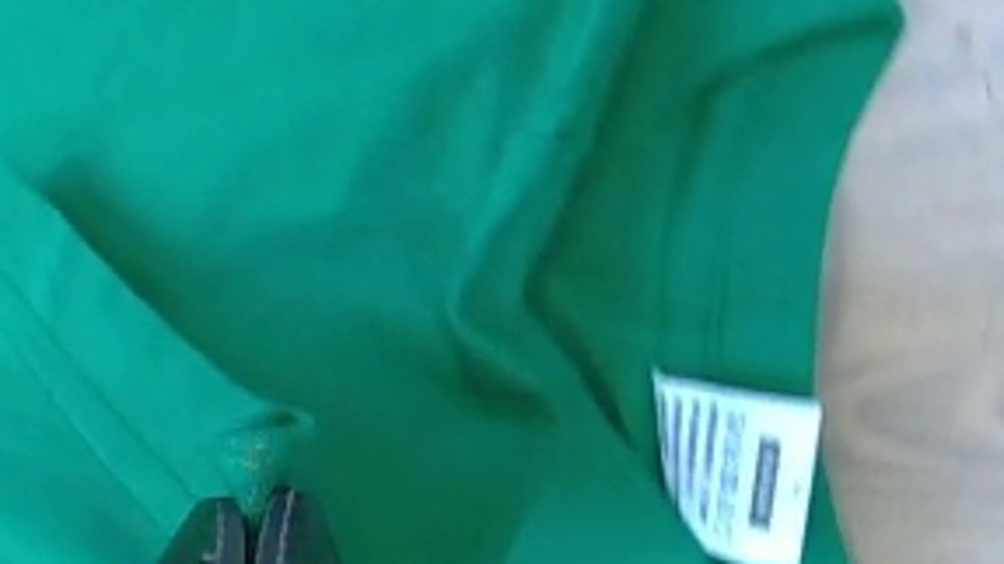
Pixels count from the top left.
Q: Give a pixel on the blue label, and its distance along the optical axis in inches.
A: This image doesn't seem to have a blue label in it.
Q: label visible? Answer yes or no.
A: yes
